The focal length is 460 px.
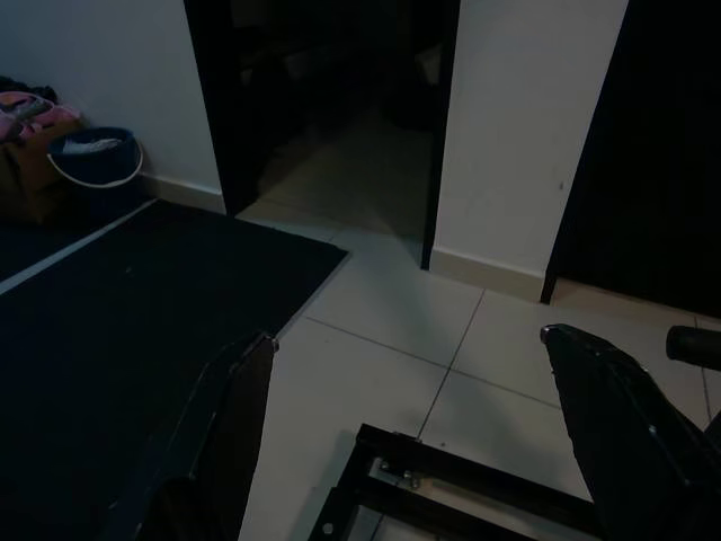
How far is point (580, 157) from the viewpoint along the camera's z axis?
105.3 centimetres

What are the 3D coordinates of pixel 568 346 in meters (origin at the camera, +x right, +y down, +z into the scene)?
(0.045, 0.016, 0.099)

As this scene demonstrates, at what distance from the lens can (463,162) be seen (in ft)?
3.842

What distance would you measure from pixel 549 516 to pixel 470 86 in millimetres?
900

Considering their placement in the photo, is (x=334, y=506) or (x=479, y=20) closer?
(x=334, y=506)

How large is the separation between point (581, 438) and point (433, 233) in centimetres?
123.6

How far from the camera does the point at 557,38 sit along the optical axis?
951 millimetres

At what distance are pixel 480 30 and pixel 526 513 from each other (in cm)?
98.4

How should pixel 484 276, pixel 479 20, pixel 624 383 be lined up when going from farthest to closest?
pixel 484 276
pixel 479 20
pixel 624 383

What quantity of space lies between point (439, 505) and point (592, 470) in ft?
2.484

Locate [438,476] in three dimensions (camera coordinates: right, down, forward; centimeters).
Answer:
(13.3, 36.3, 80.8)

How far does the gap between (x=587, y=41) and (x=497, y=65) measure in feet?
0.602

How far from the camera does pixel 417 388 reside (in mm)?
1052

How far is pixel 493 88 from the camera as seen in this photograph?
105.2 centimetres

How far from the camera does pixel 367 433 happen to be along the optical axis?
2.734ft

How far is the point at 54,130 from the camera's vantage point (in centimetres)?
154.7

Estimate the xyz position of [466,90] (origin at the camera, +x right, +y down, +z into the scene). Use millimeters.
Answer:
(245, -427, 1080)

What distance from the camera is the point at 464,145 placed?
114.8 centimetres

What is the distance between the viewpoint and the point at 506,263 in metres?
1.259

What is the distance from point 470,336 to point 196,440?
1152 mm

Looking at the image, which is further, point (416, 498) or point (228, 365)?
point (416, 498)

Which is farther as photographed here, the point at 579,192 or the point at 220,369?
the point at 579,192

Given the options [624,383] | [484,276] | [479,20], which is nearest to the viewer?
[624,383]
